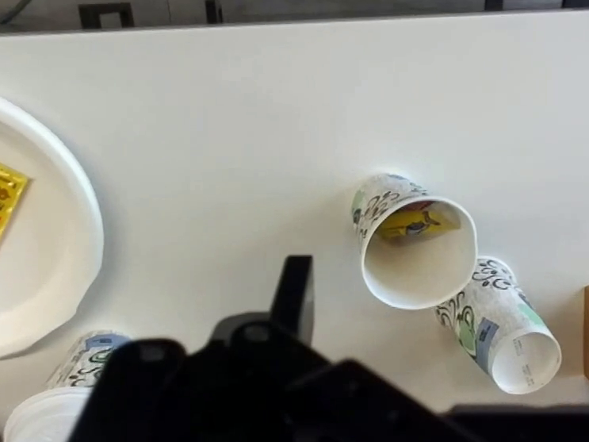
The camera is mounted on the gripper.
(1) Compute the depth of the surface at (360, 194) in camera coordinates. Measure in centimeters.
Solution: ~48.7 cm
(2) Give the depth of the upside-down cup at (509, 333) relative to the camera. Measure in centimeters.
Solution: ~44.5 cm
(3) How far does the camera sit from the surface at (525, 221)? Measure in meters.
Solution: ~0.527 m
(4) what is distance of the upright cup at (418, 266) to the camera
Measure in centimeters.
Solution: ~46.5 cm
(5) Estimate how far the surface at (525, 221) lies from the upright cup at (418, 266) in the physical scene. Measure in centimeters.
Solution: ~13.7 cm
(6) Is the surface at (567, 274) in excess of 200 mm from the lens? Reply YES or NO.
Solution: YES
